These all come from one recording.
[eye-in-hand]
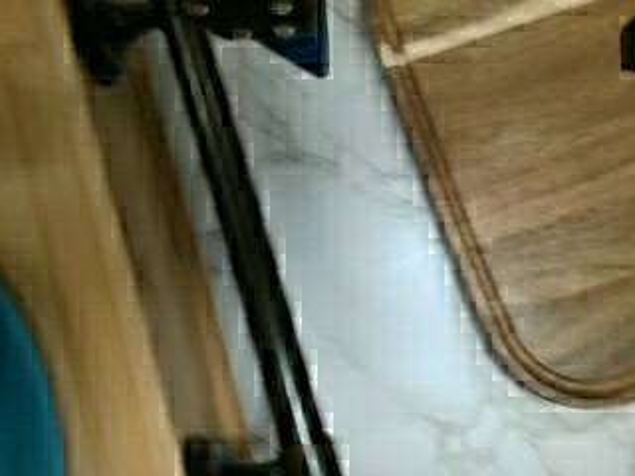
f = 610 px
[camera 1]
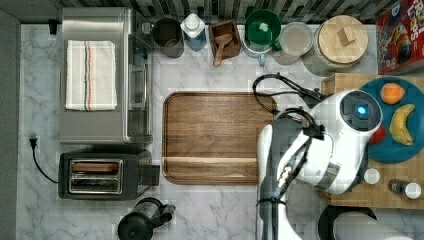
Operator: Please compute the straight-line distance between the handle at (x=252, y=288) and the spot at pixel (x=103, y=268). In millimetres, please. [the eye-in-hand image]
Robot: 65
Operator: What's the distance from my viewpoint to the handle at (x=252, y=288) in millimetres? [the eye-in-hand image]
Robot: 277
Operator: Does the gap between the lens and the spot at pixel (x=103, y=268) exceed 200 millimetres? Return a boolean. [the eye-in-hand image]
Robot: True
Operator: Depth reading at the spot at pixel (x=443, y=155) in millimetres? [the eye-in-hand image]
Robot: 358
